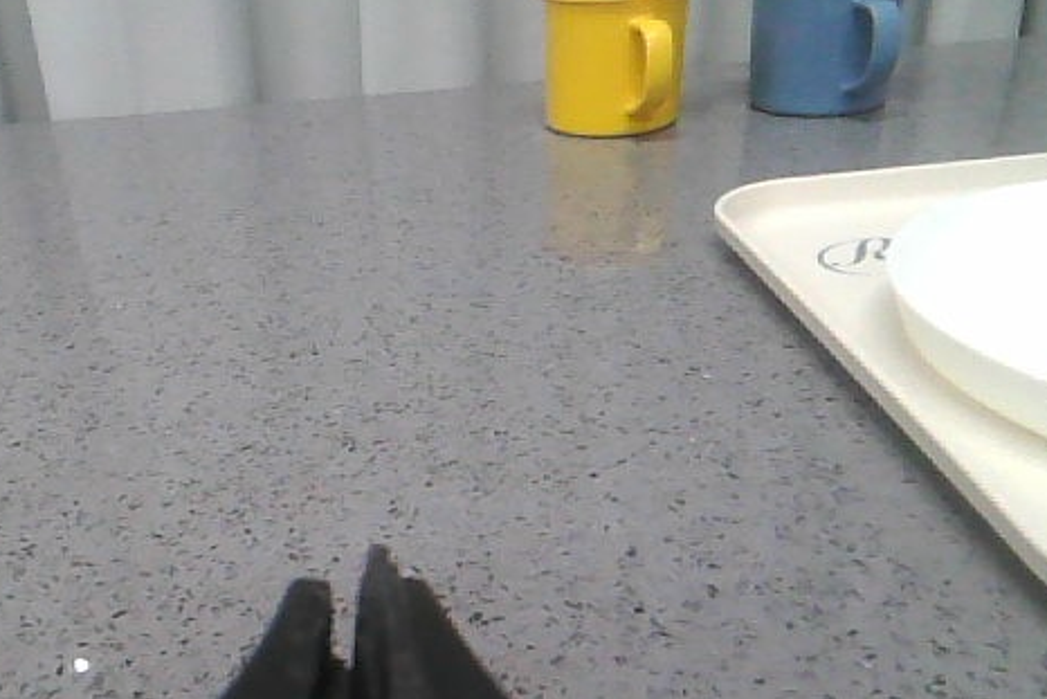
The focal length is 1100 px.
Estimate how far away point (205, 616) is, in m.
0.23
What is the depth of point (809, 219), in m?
0.42
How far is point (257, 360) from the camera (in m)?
0.35
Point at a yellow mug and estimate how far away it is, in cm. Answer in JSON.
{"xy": [614, 23], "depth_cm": 52.4}
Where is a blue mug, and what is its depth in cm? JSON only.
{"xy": [827, 28], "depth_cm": 53.0}
